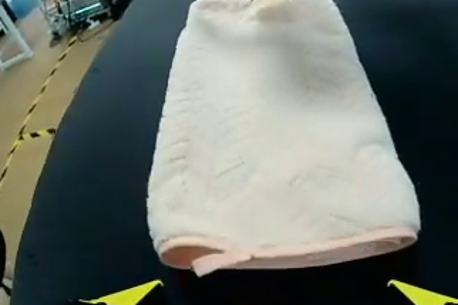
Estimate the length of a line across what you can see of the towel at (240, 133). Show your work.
Real size ~ 18.2 cm
Opposite edges: (155, 145), (383, 115)
Size in the image = sqrt((383 - 155)**2 + (145 - 115)**2) = 230 px
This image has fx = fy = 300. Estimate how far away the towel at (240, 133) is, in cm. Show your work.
Depth = focal length * real size / size in the image = 300 * 18.2 / 230 = 23.7 cm
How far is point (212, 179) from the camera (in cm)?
20.8
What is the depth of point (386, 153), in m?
0.205
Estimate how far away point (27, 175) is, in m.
1.245
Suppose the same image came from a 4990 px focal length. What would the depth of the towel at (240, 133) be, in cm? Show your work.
Depth = focal length * real size / size in the image = 4990 * 18.2 / 230 = 394.9 cm
